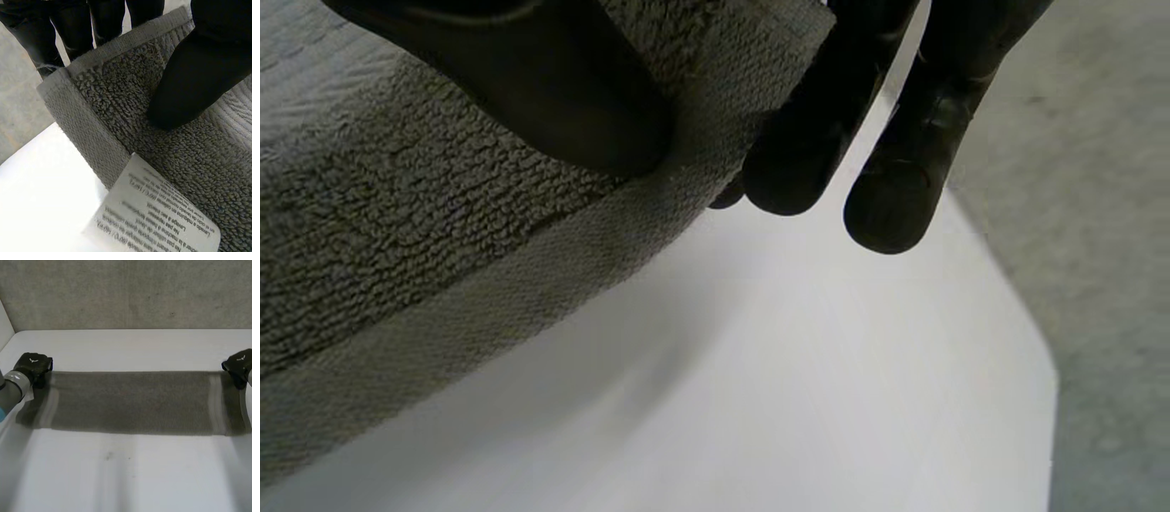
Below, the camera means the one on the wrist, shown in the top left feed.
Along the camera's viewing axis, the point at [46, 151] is 425 mm out.
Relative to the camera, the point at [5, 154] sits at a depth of 531 mm.
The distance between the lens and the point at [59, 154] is 385 mm.
